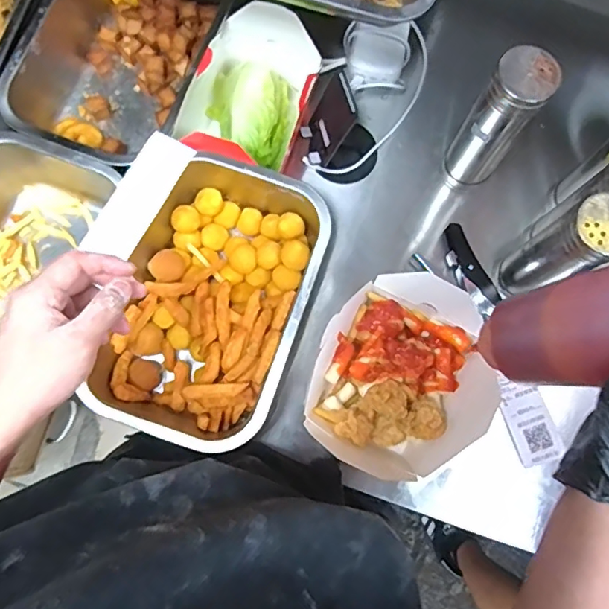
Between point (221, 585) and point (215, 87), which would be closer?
point (221, 585)

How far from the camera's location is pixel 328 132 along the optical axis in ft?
2.094

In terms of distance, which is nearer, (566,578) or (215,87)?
(566,578)

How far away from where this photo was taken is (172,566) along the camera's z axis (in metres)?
0.275

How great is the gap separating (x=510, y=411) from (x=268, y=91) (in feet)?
1.625

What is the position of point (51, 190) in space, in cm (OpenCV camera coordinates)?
(-32.7, -14.7, 68.1)

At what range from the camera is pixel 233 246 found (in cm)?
64.9

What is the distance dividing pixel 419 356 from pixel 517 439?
0.579 ft

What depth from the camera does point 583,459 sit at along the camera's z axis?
35.3 cm

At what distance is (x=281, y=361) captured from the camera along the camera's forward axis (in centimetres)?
56.5

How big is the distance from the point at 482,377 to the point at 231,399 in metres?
0.278

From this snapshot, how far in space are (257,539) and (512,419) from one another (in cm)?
43.1

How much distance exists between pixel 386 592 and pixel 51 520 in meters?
0.242

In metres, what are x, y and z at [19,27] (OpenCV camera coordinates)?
(-0.335, -0.326, 0.618)

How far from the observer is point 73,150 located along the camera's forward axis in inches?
23.74

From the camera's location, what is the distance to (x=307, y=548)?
0.362m

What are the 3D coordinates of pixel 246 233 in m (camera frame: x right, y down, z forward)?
(-0.073, -0.090, 0.669)

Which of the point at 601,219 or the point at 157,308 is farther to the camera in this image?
the point at 157,308

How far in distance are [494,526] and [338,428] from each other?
0.743 feet

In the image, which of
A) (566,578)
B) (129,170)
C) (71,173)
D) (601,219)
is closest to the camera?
(566,578)

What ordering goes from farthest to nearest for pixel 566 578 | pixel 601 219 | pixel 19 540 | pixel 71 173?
pixel 71 173 > pixel 601 219 > pixel 566 578 > pixel 19 540

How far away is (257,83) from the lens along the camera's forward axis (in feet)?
2.111

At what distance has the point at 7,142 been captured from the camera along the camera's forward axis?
60.3 centimetres
